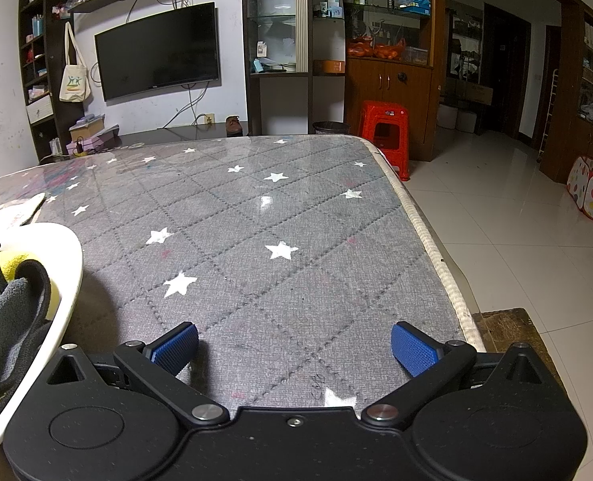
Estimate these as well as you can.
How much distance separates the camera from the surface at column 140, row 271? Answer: 193 millimetres
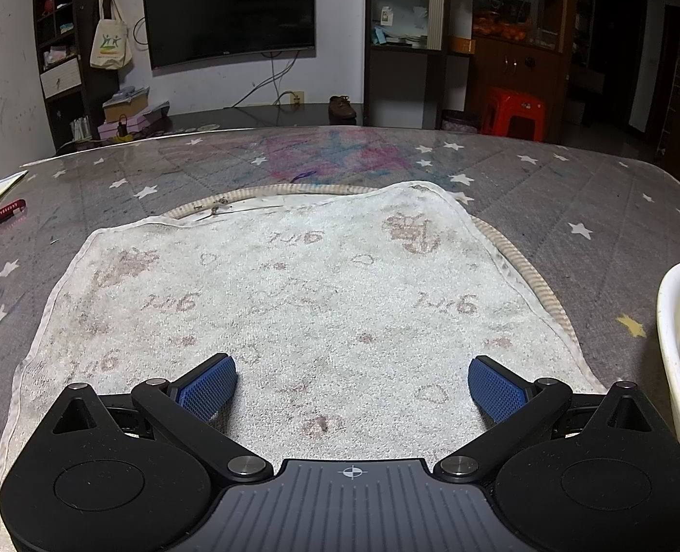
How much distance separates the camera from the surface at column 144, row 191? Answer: 295 millimetres
